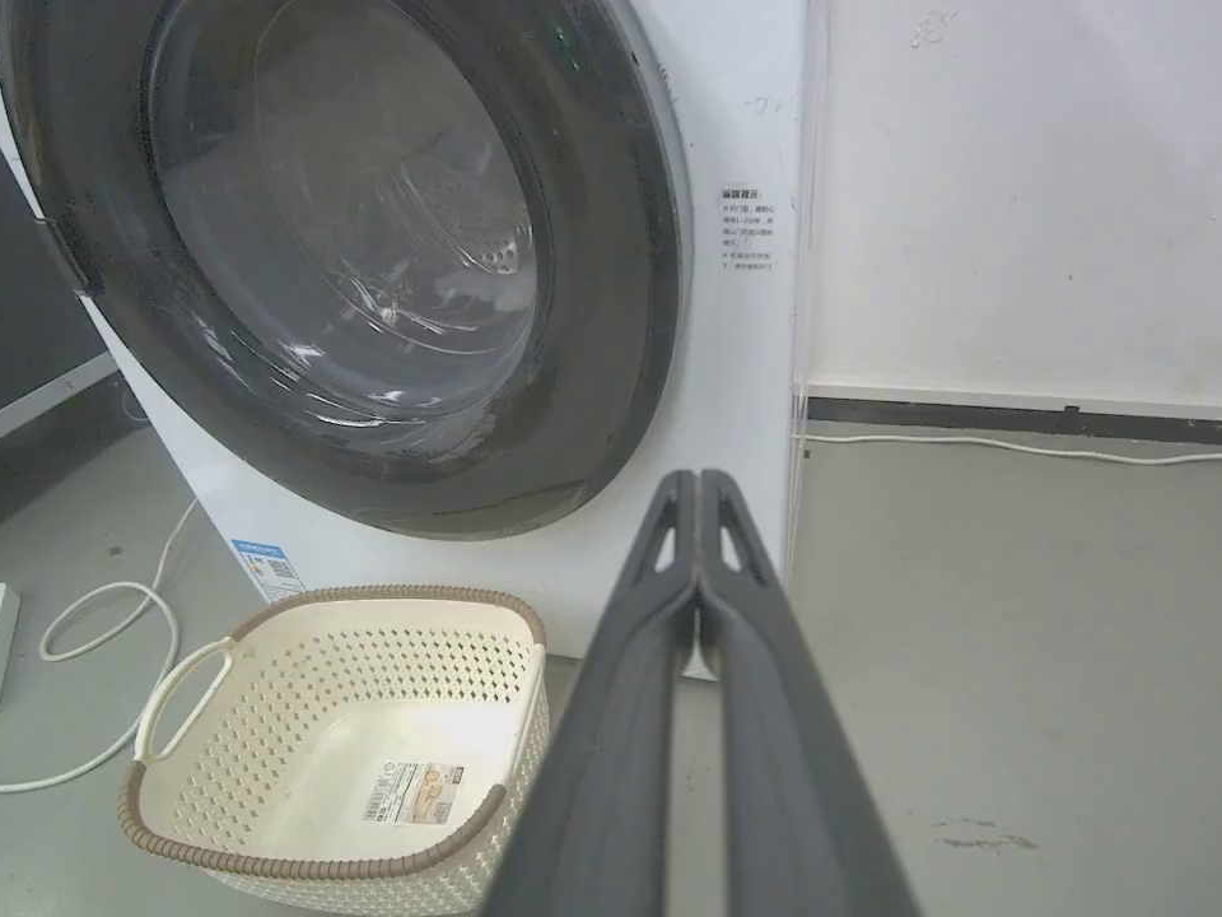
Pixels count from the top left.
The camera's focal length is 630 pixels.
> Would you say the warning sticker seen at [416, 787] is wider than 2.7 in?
no
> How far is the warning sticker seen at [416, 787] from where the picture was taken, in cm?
57 cm
